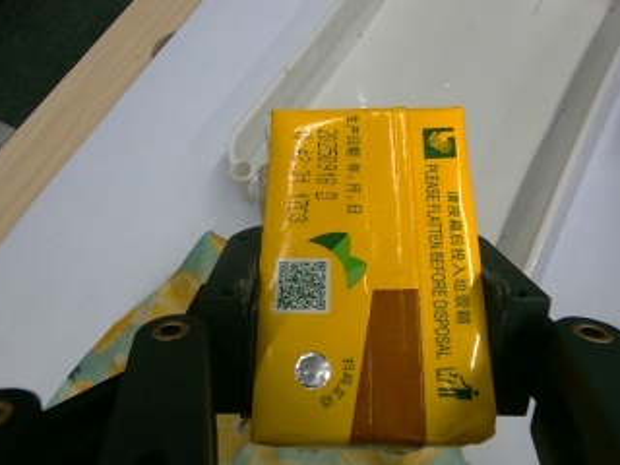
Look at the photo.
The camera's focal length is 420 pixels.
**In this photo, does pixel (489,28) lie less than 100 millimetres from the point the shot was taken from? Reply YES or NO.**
NO

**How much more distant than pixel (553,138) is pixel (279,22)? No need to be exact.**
Approximately 75 millimetres.

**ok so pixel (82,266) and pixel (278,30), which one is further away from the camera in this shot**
Pixel (278,30) lies farther out.

